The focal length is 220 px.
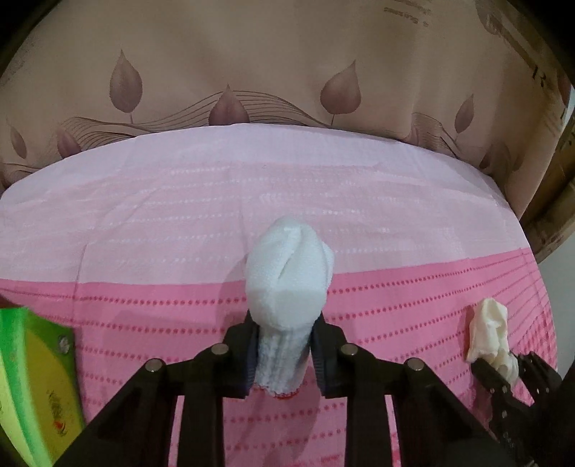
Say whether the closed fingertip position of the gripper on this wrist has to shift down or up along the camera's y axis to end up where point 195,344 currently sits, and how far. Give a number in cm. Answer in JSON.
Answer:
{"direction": "down", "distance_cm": 2.8}

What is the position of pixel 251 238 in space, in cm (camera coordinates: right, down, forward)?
(-2.5, -0.5, 16.5)

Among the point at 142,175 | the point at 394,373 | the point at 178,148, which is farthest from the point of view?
the point at 178,148

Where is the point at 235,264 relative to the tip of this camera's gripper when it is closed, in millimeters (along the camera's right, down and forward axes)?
(-34, -21, 22)

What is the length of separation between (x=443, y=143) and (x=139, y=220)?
0.463m

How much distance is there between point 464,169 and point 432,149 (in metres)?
0.073

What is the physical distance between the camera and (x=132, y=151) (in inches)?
8.14

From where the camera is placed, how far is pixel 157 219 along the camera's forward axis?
0.164 m

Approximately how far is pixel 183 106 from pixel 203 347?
0.282 meters

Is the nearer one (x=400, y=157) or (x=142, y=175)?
(x=142, y=175)

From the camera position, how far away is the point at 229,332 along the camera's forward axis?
8.9 cm

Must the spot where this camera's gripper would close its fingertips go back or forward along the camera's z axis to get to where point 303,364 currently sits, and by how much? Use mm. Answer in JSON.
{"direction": "back", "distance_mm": 32}

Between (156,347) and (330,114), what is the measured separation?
0.328 m

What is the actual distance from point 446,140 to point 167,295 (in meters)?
0.462

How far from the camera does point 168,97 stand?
0.692ft

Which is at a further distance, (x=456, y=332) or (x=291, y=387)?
(x=456, y=332)

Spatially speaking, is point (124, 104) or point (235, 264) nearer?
point (235, 264)

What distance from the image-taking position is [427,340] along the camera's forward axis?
13.2cm

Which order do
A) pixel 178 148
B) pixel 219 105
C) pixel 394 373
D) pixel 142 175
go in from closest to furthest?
pixel 394 373 < pixel 142 175 < pixel 178 148 < pixel 219 105

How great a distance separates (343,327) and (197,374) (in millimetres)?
98

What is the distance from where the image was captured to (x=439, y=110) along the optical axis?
245 mm

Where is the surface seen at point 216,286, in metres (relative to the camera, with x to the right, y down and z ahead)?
(-0.046, 0.028, 0.142)

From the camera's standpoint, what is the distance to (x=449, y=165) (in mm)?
274

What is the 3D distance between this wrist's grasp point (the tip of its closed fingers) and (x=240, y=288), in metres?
0.032

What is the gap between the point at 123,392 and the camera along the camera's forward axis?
46 millimetres

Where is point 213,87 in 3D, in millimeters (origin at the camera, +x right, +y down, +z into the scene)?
(-90, -198, 216)

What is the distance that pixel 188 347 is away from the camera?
118 mm
